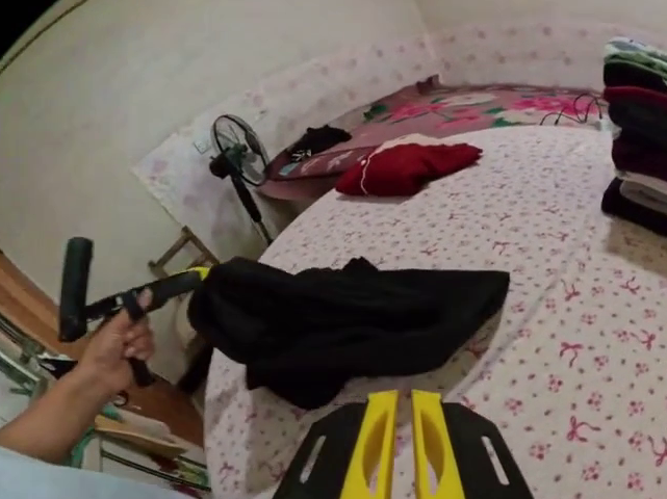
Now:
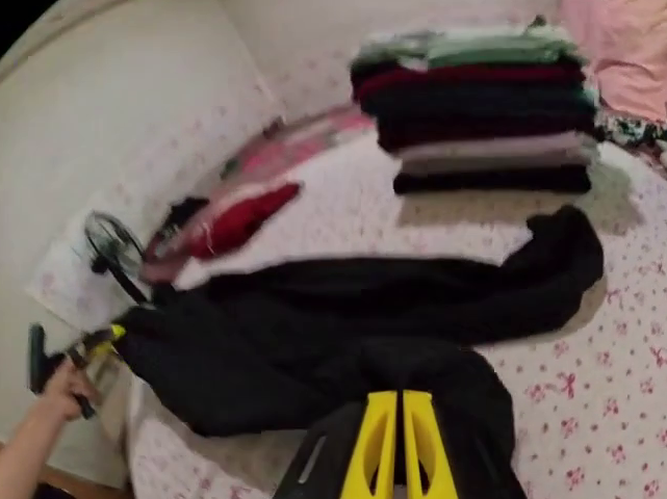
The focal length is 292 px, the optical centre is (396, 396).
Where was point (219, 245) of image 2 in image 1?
[373, 186]
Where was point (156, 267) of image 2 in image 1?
[279, 186]
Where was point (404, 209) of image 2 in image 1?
[612, 233]
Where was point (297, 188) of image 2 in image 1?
[477, 158]
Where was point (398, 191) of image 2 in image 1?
[605, 209]
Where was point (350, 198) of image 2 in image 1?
[544, 191]
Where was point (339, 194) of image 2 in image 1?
[530, 182]
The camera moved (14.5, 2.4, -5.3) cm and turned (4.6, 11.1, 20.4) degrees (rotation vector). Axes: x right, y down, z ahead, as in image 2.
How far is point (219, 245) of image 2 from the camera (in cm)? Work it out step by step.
In image 1: (373, 186)
Lens distortion: too large to triangulate
Estimated depth ≈ 60.8 cm
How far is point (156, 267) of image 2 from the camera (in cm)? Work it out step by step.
In image 1: (279, 186)
Lens distortion: too large to triangulate
Estimated depth ≈ 132.3 cm
